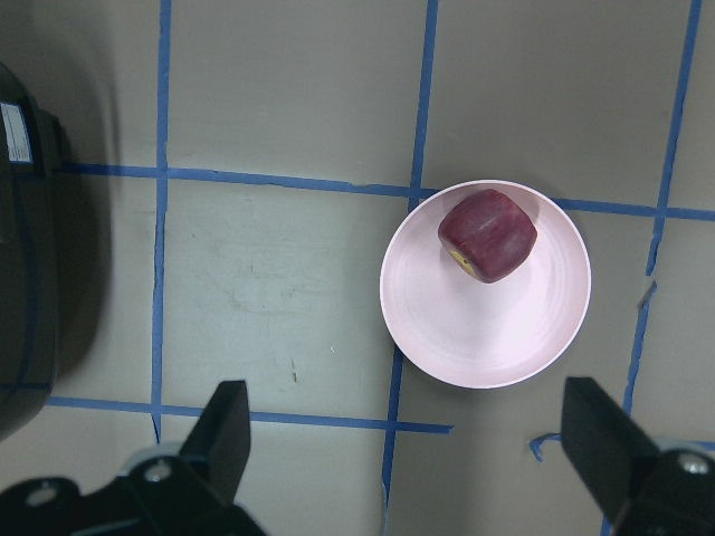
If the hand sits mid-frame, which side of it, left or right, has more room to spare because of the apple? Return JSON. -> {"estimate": "left"}
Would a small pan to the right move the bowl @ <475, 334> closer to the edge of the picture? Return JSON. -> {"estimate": "no"}
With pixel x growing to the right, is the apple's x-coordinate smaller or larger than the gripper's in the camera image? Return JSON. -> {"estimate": "larger"}
